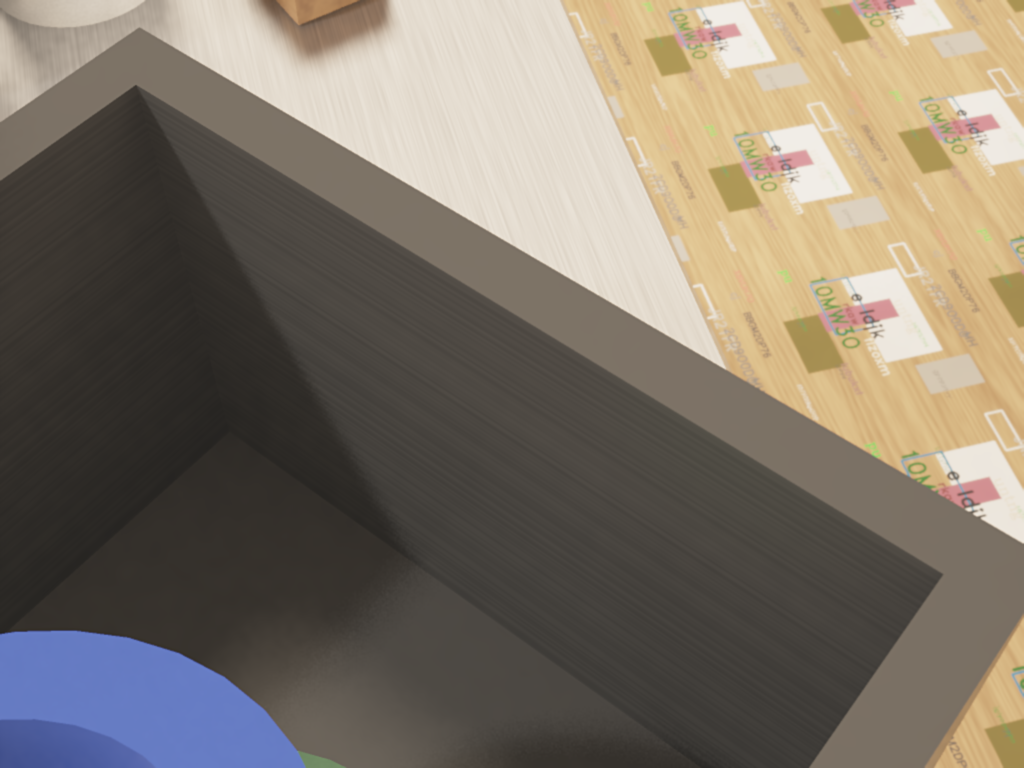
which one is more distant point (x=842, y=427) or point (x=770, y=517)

point (x=842, y=427)

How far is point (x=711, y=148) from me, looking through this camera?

1.70 m

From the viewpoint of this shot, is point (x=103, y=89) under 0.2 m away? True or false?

false

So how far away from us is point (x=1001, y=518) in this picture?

1.39 m

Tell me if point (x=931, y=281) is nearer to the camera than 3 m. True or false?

true

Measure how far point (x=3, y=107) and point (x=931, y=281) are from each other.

1.28 m

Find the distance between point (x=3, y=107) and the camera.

0.45 m

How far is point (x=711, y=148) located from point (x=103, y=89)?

1.47 m

